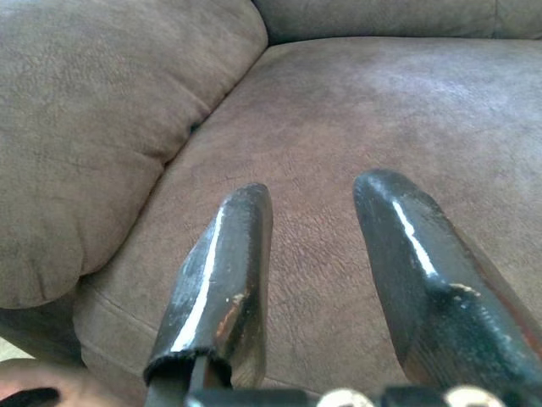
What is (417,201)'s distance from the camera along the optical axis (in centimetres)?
7.2

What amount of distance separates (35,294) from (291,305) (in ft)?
0.53

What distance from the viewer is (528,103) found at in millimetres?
309

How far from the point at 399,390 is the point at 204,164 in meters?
0.27

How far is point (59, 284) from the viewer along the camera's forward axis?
0.725 ft

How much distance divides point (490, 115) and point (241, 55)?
30.9 cm

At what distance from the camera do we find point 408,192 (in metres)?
0.07

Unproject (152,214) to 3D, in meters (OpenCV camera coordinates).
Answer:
(-0.095, 0.013, 0.274)

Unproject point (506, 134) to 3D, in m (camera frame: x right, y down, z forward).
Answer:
(0.194, -0.053, 0.277)

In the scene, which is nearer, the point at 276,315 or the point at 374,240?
the point at 374,240

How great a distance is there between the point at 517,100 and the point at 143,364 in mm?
390

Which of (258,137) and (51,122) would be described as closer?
(51,122)

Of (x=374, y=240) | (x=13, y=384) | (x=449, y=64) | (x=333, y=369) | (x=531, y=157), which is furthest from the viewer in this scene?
(x=449, y=64)

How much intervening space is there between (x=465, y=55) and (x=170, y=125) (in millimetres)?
351

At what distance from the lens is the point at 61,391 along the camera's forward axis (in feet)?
1.01

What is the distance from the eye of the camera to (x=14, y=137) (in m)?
0.21

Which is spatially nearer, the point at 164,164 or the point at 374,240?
the point at 374,240

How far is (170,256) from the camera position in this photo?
0.823 feet

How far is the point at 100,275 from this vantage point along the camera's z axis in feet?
0.83

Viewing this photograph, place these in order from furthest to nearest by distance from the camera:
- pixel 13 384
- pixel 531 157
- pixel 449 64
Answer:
pixel 449 64
pixel 13 384
pixel 531 157

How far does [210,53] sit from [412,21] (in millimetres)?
313

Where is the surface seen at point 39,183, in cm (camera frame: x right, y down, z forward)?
(-14.2, -1.0, 20.8)

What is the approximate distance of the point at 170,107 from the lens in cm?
31.2
